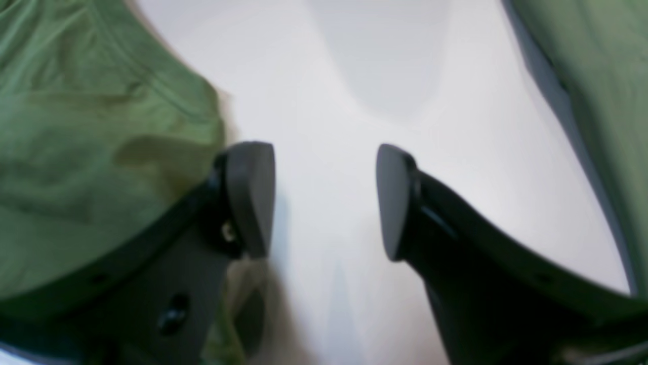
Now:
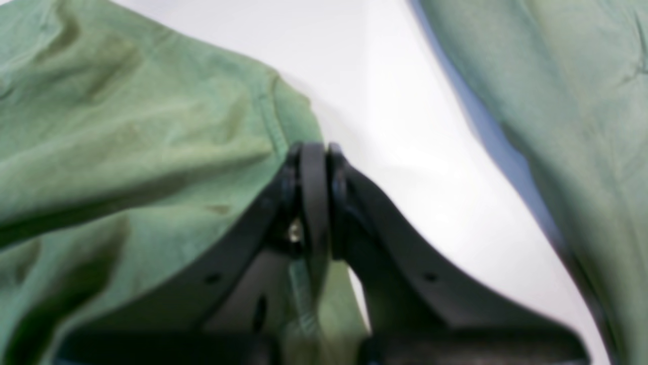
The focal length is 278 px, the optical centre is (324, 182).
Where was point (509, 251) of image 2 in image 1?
[545, 160]
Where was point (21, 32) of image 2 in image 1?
out of view
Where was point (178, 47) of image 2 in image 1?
out of view
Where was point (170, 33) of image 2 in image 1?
out of view
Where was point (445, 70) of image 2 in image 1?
[513, 25]
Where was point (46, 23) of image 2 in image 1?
out of view
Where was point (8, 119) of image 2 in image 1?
out of view
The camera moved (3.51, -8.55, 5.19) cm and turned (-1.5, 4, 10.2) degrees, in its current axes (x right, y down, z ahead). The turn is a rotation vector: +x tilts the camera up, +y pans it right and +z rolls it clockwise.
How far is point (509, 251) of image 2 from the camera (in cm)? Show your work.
In image 1: (545, 160)
Lens distortion: small
With the camera's turn undone = (545, 160) rotated by (1.5, -4, -10.2) degrees = (508, 119)
Shift in y = 119 − 251 = -132 px
Pixels from centre = 119 − 182 = -63 px
Depth = (focal length × move down − pixels from centre × move ahead) / shift = (278 × (-8.55) − (-63) × 5.19) / (-132) = (-2376.9 − (-326.97)) / (-132) = -2049.93 / (-132) = 15.5 cm
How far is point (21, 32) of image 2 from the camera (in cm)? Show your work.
In image 1: out of view, so can't triangulate
Depth ≈ 14.1 cm
